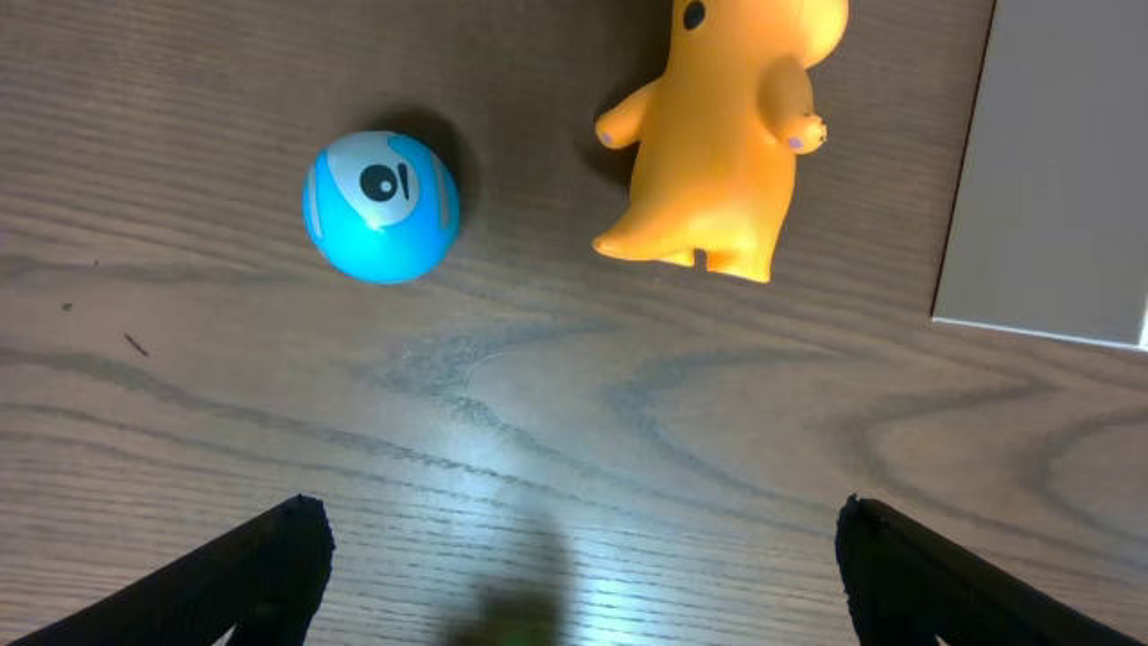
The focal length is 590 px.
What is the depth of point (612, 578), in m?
0.284
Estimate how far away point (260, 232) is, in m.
0.259
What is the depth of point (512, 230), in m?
0.265
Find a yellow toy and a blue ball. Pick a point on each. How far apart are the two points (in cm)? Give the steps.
Yellow toy: at (723, 122), depth ≈ 20.5 cm
Blue ball: at (381, 191), depth ≈ 20.4 cm
Gap in the image plane ≈ 12.3 cm
Depth gap = 20.5 - 20.4 = 0.1 cm
Straight-line distance = sqrt(gap in the image plane^2 + depth gap^2) = sqrt(12.3^2 + 0.1^2) = 12.3 cm
